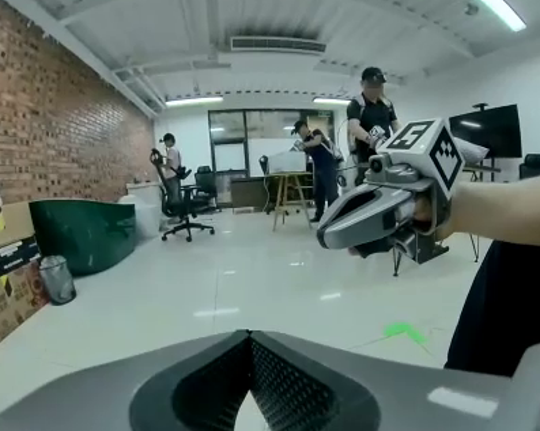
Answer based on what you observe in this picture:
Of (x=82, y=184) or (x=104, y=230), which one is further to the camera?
(x=82, y=184)

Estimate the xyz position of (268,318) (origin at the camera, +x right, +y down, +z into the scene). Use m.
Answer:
(0.001, 0.484, 0.890)

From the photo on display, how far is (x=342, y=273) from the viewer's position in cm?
134.2

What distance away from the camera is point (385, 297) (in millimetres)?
1019

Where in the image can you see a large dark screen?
(493, 129)

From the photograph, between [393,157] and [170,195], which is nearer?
[393,157]

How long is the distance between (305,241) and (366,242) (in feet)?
6.307

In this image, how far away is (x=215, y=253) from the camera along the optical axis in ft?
5.973

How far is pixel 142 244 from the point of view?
2.184 meters

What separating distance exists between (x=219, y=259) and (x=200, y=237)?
0.853 metres

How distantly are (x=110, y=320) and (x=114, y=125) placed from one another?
3.139 metres

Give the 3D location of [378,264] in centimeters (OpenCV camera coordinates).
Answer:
(82.6, 35.5, 144.8)

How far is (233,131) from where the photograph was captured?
4715 millimetres

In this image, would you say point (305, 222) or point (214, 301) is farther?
point (305, 222)

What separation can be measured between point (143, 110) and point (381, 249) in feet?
16.500

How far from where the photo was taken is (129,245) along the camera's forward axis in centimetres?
182.1

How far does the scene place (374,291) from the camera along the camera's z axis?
3.575 ft

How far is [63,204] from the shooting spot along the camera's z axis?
40.27 inches
